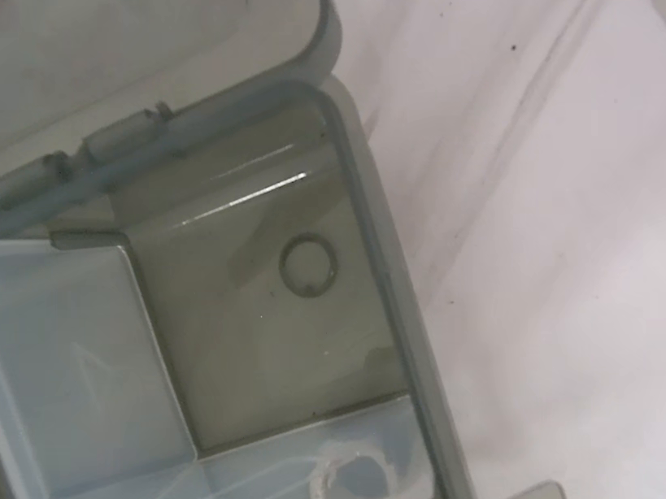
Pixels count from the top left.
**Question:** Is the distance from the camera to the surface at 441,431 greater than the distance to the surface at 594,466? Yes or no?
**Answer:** No

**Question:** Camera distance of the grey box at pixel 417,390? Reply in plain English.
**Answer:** From the lens, the grey box at pixel 417,390 is about 0.091 m away.

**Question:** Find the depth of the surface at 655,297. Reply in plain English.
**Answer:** The surface at 655,297 lies at roughly 0.125 m from the camera.

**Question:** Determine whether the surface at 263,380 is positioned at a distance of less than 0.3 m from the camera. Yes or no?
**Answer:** Yes

